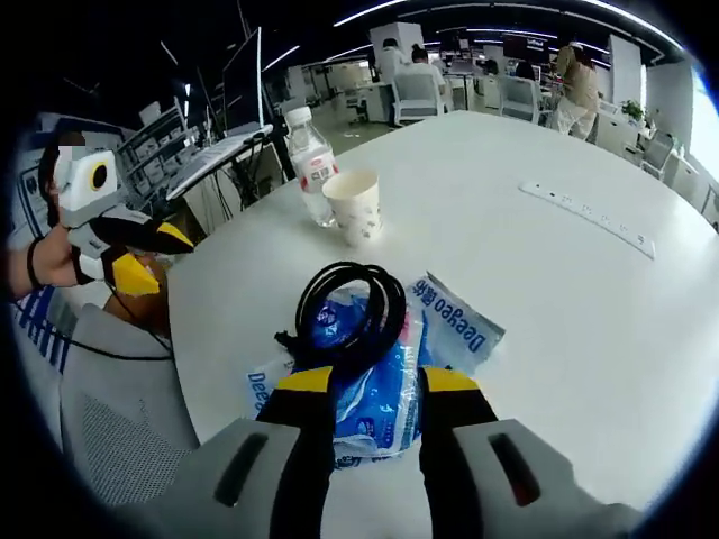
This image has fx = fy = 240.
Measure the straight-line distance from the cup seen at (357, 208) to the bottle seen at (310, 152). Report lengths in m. Estimated: 0.101 meters.
